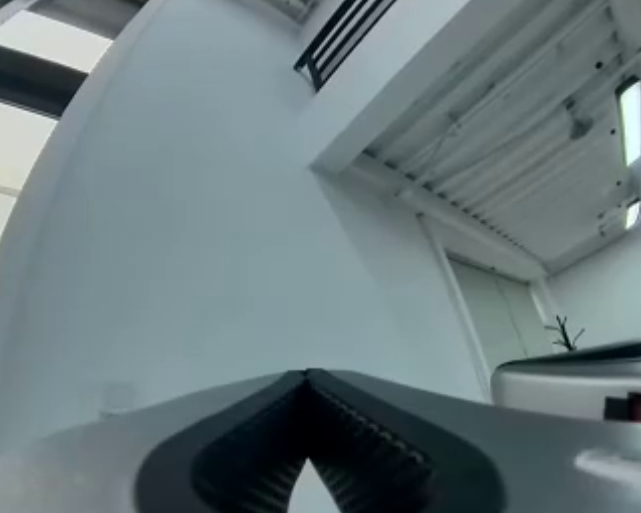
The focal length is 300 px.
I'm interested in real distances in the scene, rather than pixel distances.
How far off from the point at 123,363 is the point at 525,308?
4.471 metres

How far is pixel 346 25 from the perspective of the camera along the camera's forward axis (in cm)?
181.3

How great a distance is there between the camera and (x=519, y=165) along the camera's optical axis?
2219 millimetres

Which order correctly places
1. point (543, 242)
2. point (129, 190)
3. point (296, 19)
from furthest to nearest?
point (543, 242)
point (296, 19)
point (129, 190)

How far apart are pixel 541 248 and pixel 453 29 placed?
3993mm

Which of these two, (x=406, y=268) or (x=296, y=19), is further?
(x=296, y=19)

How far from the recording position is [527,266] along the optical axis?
12.814ft

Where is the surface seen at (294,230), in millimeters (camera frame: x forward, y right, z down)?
(1260, -109, -109)

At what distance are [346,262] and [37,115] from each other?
1.599 meters

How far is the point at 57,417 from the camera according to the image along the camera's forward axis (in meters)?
0.487

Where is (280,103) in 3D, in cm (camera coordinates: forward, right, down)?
(171.1, -23.9, -94.4)

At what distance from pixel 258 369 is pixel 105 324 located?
0.446 m

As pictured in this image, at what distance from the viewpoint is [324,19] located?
2.305 metres

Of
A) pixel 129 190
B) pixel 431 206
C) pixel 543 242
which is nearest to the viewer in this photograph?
pixel 129 190

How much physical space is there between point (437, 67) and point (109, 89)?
1389 millimetres

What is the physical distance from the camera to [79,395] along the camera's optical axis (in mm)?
539

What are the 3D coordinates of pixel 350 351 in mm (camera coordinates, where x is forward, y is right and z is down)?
(1149, 118, 364)

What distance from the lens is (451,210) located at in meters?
2.465

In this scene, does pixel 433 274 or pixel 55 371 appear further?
pixel 433 274

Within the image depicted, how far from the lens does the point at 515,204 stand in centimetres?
273.2

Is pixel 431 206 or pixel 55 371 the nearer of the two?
pixel 55 371

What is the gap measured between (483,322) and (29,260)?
3.049 m

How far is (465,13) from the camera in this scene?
36.70 inches
